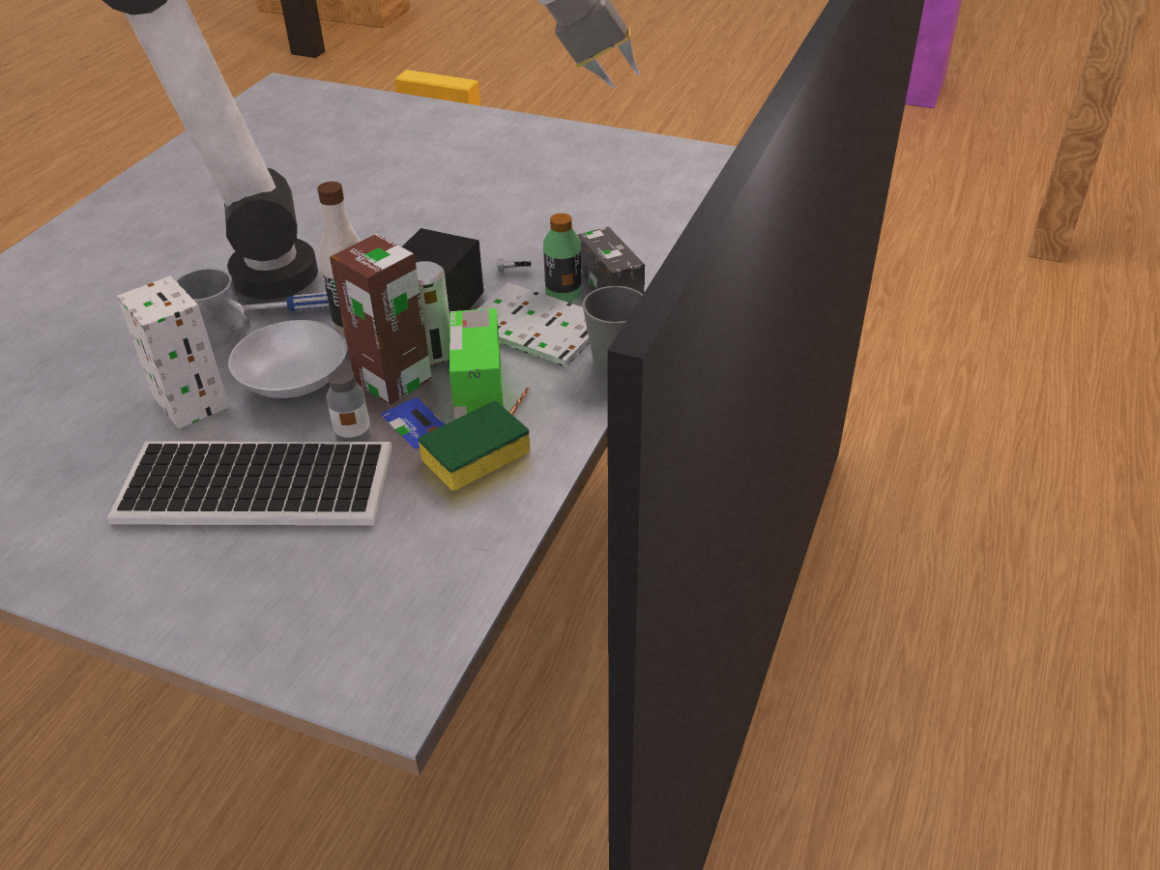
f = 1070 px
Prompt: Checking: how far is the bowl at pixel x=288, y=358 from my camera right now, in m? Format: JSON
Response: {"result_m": 1.43}

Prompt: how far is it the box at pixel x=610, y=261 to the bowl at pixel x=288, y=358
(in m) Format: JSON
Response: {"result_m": 0.46}

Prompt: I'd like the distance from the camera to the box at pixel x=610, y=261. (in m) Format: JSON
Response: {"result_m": 1.50}

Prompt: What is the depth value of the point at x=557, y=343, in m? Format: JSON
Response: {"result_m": 1.44}

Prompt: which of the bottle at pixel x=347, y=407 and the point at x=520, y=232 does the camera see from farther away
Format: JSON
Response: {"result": "point at x=520, y=232"}

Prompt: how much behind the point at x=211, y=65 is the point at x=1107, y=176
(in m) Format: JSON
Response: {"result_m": 1.77}

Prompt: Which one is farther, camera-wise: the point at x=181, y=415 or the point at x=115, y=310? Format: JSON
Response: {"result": "point at x=115, y=310"}

